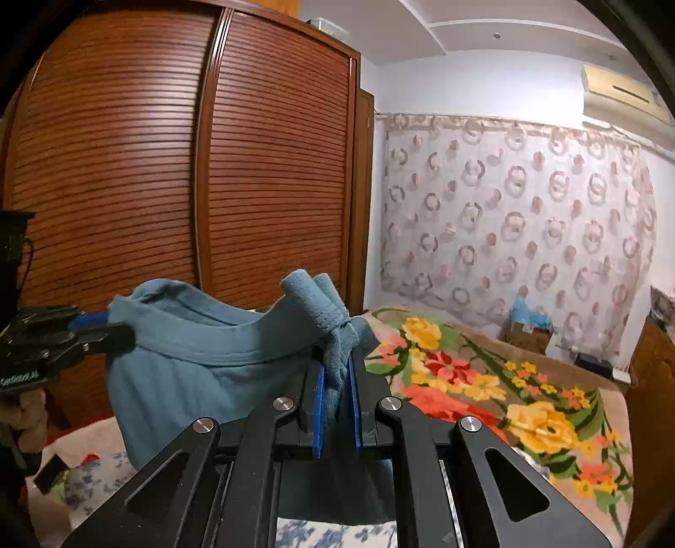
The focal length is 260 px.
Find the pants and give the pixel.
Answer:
(203, 367)

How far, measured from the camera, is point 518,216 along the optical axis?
1.43 meters

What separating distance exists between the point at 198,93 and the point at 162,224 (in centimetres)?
38.9

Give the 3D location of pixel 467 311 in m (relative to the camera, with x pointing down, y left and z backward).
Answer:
(0.123, -1.006, -1.817)

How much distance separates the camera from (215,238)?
73.4 cm

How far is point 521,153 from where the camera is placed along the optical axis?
1.29 m

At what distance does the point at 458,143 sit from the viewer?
1.56 meters

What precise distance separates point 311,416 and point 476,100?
2.19m

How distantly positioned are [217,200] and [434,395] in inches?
34.76

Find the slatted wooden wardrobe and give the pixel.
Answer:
(169, 169)

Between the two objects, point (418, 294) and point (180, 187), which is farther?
point (418, 294)

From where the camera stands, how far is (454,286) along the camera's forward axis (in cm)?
185.9

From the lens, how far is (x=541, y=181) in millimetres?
1256

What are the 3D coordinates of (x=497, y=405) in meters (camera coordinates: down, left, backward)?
(0.362, -0.543, -0.711)

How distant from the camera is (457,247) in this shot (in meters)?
1.78

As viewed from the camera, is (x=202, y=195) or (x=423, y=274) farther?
(x=423, y=274)

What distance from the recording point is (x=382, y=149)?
1.96 metres

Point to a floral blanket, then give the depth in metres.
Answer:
(485, 380), 0.839 metres

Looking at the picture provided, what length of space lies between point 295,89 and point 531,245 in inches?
64.89

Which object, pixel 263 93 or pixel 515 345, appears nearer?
pixel 263 93
